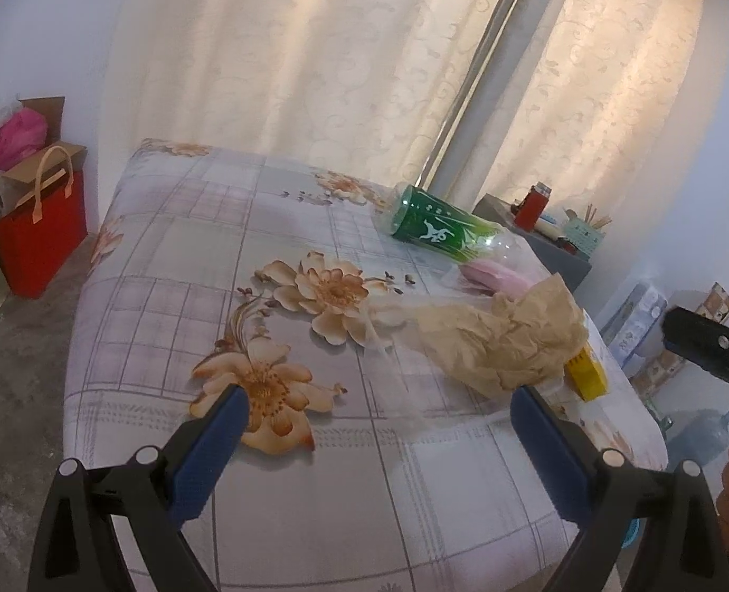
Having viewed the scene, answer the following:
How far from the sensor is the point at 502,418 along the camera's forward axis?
0.793 feet

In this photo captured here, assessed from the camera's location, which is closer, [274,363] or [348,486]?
[348,486]

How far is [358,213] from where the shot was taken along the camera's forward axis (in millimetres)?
445

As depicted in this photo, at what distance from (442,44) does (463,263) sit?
3.058ft

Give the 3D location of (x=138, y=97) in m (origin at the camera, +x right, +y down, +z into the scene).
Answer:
(-0.833, -0.721, 0.801)

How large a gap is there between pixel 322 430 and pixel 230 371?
0.227ft

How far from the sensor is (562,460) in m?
0.066

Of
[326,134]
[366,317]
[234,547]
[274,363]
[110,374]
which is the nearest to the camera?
[234,547]

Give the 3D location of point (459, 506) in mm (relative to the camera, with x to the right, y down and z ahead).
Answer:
(59, 134, 169)

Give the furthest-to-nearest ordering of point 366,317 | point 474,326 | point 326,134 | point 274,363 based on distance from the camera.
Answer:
1. point 326,134
2. point 366,317
3. point 474,326
4. point 274,363

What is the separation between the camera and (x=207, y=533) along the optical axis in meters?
0.112

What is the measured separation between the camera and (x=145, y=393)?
0.504 feet

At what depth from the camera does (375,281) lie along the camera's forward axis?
0.330 metres

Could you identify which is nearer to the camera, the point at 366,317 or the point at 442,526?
the point at 442,526

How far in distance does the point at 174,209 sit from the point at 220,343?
0.194 metres

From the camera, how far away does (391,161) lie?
1.110 meters

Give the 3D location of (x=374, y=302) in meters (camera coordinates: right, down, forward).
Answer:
(0.009, 0.006, 0.303)

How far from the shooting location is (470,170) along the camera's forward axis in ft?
3.545

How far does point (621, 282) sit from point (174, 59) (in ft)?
6.650

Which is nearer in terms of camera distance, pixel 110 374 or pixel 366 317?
pixel 110 374

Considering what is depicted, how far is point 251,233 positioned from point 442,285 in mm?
222

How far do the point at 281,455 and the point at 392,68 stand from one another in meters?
1.121

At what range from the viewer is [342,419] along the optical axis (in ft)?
0.645
